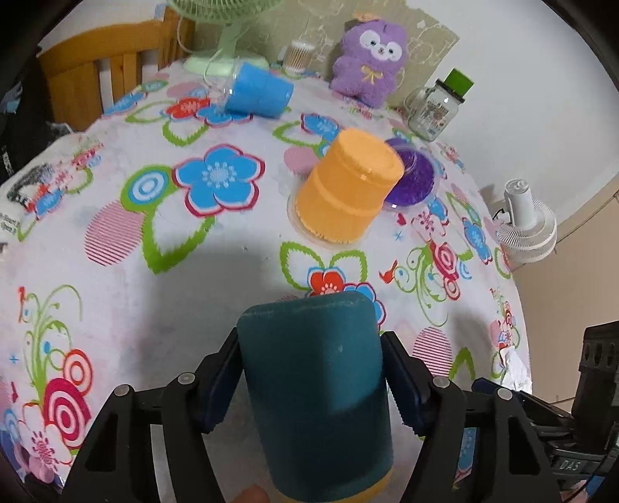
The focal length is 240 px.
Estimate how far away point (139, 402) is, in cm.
6.1
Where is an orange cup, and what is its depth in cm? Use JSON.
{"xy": [346, 191], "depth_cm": 15.1}
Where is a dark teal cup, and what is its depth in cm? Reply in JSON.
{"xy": [317, 383], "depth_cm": 8.1}
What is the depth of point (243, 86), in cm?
19.9
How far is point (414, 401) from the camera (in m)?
0.068
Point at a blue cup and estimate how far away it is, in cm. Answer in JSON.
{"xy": [257, 94], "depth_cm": 21.4}
